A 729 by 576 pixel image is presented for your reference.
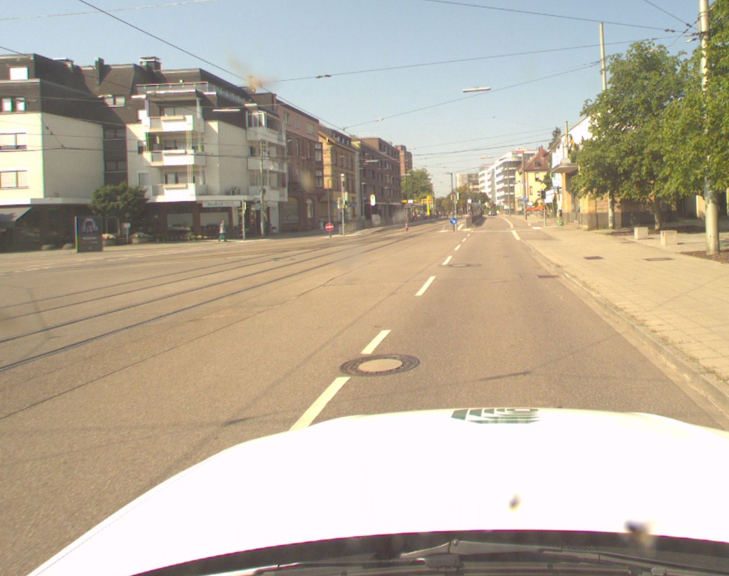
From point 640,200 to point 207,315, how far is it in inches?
950

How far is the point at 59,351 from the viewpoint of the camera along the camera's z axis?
826 cm

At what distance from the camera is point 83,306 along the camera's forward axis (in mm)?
12599

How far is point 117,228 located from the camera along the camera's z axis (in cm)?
5081

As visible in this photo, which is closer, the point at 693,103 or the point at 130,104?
the point at 693,103

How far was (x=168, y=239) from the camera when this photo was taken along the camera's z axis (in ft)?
162

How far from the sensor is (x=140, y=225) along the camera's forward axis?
49.8 m

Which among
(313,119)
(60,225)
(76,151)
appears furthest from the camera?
(313,119)

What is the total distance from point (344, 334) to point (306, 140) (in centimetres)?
6344

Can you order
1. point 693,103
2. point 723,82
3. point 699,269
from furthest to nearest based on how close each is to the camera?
point 693,103
point 723,82
point 699,269

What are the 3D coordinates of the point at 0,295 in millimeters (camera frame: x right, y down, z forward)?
(-8650, 8, 15772)

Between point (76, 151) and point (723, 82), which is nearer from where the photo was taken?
point (723, 82)

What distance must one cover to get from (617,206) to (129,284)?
1006 inches

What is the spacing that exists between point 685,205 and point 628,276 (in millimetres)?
26954

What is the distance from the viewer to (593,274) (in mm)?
11117

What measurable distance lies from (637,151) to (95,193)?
1540 inches

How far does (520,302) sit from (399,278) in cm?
489

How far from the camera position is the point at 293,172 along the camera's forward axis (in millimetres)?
64116

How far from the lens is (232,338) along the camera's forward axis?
314 inches

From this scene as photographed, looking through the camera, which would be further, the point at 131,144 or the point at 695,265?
the point at 131,144

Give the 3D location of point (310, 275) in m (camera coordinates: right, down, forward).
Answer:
(-1.37, -0.41, 15.95)

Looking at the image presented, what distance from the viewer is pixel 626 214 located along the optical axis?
29492mm

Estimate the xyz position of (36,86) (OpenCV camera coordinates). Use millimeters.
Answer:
(-23483, -15010, 44137)
